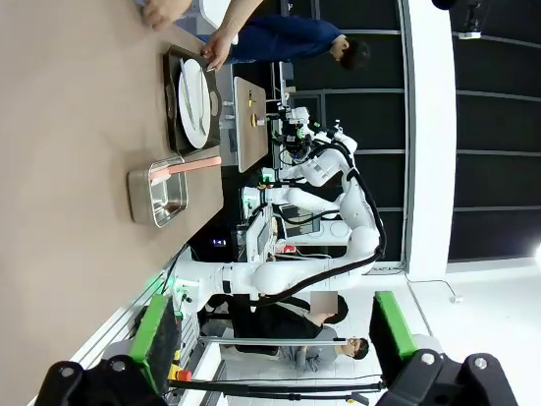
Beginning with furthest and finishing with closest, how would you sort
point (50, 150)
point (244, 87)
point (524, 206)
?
point (524, 206)
point (244, 87)
point (50, 150)

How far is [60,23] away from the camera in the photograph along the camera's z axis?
1.372 feet

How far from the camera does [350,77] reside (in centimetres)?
408.3

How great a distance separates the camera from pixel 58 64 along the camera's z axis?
1.407 ft

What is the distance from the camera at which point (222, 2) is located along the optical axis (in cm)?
133.4

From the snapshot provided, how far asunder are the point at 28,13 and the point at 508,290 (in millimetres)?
4759

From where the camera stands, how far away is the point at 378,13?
3763 millimetres

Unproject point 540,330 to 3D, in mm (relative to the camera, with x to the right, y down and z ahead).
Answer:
(2790, 1318, 2759)

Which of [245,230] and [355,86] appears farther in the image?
[355,86]

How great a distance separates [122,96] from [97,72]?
9.0cm

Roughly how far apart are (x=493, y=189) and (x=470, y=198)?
0.342m

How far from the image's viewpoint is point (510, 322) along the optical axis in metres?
3.027

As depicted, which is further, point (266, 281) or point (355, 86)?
point (355, 86)

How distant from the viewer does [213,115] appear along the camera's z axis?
1182 millimetres

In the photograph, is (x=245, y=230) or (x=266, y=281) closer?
(x=266, y=281)

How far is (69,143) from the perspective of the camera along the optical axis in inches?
18.48

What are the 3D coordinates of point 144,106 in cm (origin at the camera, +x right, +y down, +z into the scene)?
(-27.0, -20.7, 71.7)

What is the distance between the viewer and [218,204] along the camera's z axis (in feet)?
4.086

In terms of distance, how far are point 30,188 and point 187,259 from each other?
34.62 inches

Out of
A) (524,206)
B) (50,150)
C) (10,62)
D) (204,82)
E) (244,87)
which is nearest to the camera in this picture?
(10,62)

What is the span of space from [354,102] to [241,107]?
8.037 feet

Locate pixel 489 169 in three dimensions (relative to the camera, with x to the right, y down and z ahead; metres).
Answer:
(2.752, -0.418, 3.892)

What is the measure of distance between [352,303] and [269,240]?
1404mm
